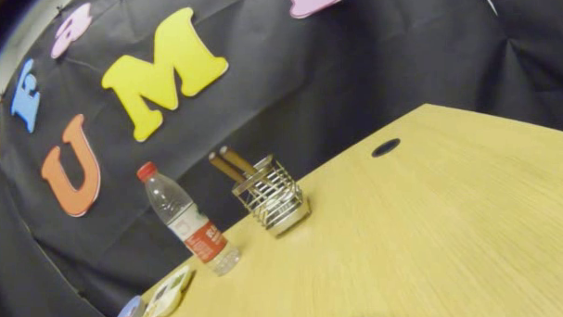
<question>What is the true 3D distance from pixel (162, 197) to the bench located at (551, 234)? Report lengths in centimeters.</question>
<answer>49.1 cm.</answer>
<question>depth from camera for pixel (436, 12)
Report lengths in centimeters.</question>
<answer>64.5 cm.</answer>
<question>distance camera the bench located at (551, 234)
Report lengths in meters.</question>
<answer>0.134 m.</answer>
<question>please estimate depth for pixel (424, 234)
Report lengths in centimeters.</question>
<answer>23.7 cm.</answer>
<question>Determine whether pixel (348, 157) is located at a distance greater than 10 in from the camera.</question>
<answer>Yes.</answer>
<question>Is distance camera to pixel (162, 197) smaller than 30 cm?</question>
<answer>No.</answer>
